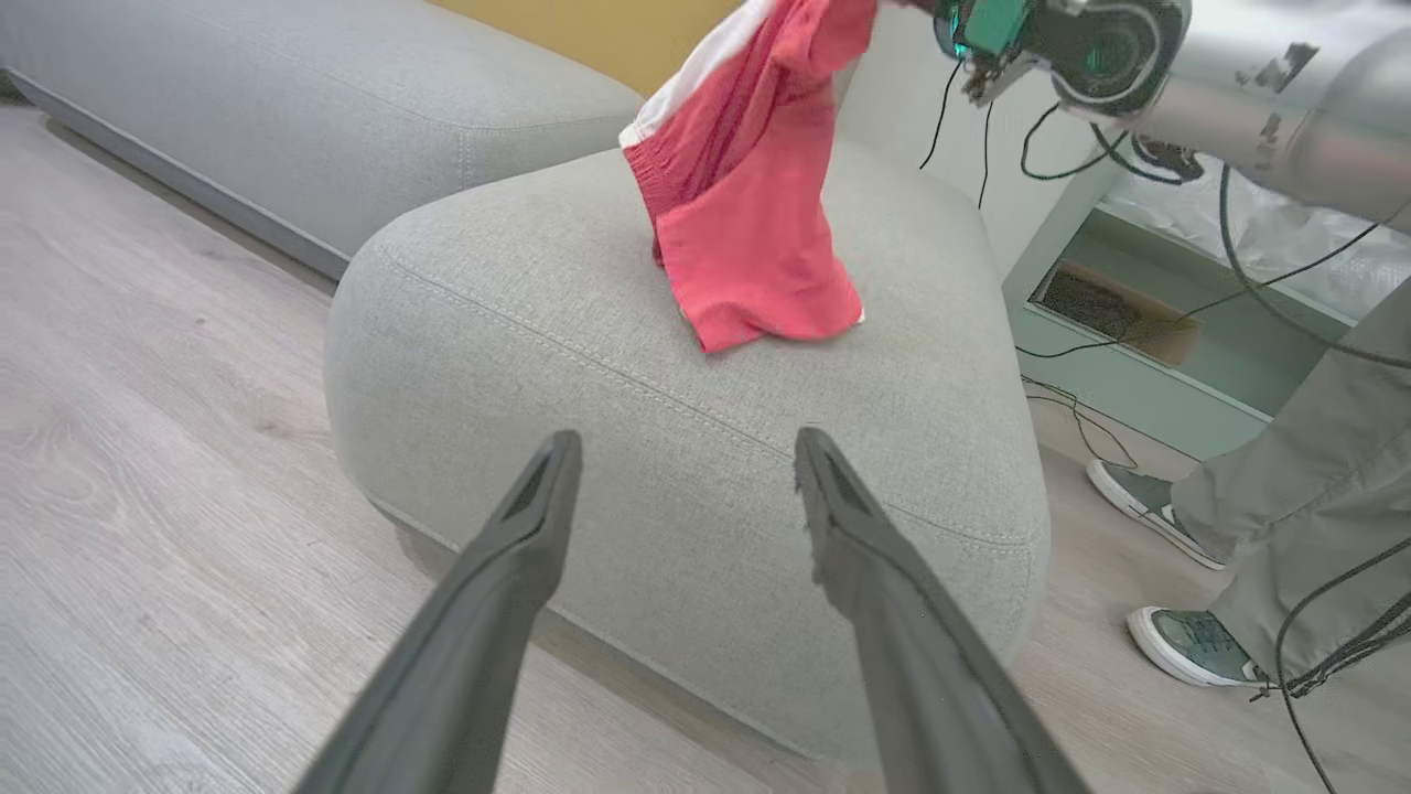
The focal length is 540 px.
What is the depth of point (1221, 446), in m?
1.266
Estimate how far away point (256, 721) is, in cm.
40.7
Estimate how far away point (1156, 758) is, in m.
0.608
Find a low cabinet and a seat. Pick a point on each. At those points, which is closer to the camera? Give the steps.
Low cabinet: pixel (1156, 330), depth ≈ 128.1 cm
Seat: pixel (663, 363), depth ≈ 34.3 cm
Comparison: 34.3 < 128.1
Answer: seat
